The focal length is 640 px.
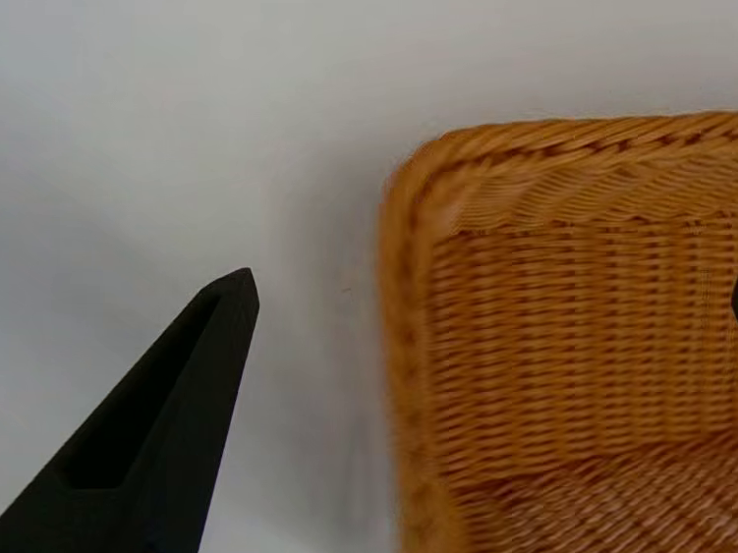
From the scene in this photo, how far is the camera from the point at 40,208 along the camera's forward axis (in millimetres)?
244

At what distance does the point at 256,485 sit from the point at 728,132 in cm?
23.8

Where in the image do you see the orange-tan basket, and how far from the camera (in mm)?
(695, 375), 299 mm

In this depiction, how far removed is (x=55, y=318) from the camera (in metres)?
0.249

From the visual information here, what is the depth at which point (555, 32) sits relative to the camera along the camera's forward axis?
0.281 meters

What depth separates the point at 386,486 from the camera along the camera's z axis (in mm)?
289

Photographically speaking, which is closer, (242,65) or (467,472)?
(242,65)

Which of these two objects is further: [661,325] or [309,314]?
[661,325]

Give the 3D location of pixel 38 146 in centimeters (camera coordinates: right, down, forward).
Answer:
(-11.3, -4.5, 24.1)

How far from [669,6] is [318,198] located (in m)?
0.193

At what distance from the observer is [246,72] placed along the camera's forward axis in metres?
0.254

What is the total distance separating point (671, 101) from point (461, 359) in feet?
0.546

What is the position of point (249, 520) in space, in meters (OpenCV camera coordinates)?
(-0.050, 0.105, 0.275)

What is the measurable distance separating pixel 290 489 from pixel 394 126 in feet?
0.531

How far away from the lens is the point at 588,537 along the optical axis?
0.869ft

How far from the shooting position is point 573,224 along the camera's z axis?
0.277 metres

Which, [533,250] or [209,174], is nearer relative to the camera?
[209,174]

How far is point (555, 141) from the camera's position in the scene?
0.215 metres
